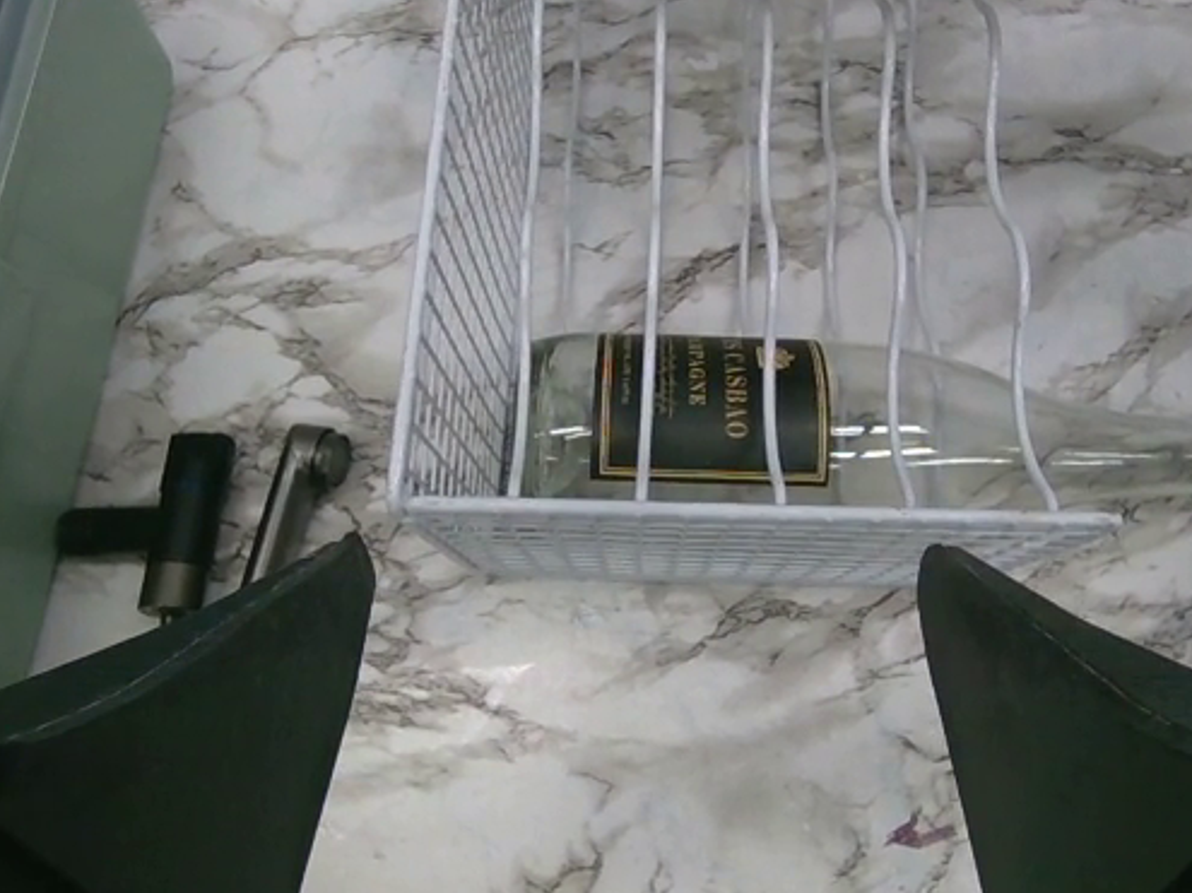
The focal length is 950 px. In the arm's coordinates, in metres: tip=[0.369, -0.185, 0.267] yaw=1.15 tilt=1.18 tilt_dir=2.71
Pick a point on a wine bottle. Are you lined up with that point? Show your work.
Wine bottle: at (1099, 453)
Going straight down, the gripper lands at: (647, 678)
Error right in the picture ≈ 0.194 m
Error up in the picture ≈ 0.093 m
Picture right, in the arm's axes = (cos(yaw), sin(yaw)) = (cos(1.15), sin(1.15)) = (0.408, 0.913)
Picture up, in the arm's axes = (-sin(yaw), cos(yaw)) = (-0.913, 0.408)
Move = error right * picture right + error up * picture up = 0.194 * (0.408, 0.913) + 0.093 * (-0.913, 0.408) = (-0.006, 0.215) m
Target = tip + move = (0.369, -0.185) + (-0.006, 0.215) = (0.363, 0.030) m
Distance to move = sqrt((-0.006)^2 + 0.215^2) = 0.215 m
Lined up (within 0.02 m)? 0.215 >= 0.02, so no
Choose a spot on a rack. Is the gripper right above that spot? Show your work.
Rack: at (538, 200)
Going straight down, the gripper lands at: (647, 678)
Error right in the picture ≈ -0.055 m
Error up in the picture ≈ 0.218 m
Picture right, in the arm's axes = (cos(yaw), sin(yaw)) = (cos(1.15), sin(1.15)) = (0.408, 0.913)
Picture up, in the arm's axes = (-sin(yaw), cos(yaw)) = (-0.913, 0.408)
Move = error right * picture right + error up * picture up = -0.055 * (0.408, 0.913) + 0.218 * (-0.913, 0.408) = (-0.221, 0.039) m
Target = tip + move = (0.369, -0.185) + (-0.221, 0.039) = (0.148, -0.146) m
Distance to move = sqrt((-0.221)^2 + 0.039^2) = 0.224 m
Lined up (within 0.02 m)? 0.224 >= 0.02, so no
